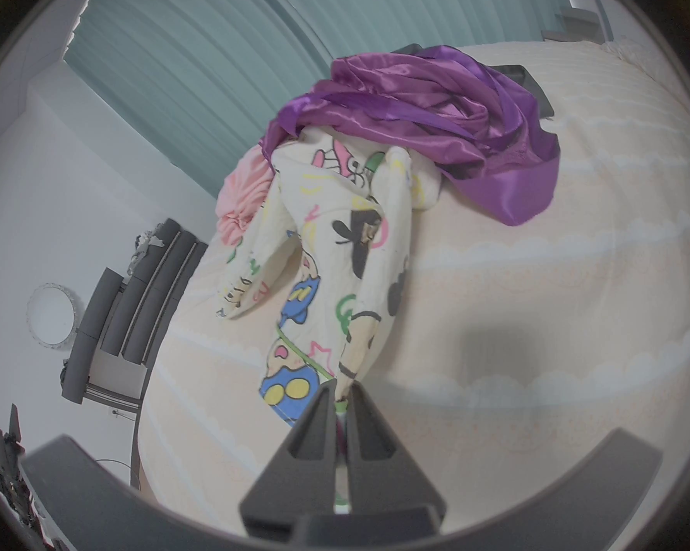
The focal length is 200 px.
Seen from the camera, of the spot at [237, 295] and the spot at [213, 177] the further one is the spot at [213, 177].
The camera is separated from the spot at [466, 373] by 73 millimeters.
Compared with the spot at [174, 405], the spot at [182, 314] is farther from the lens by 134 millimeters.
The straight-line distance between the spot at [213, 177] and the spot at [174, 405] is 1993 millimeters.
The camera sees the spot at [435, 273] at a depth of 105 millimeters.
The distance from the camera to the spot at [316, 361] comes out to 90 millimeters.
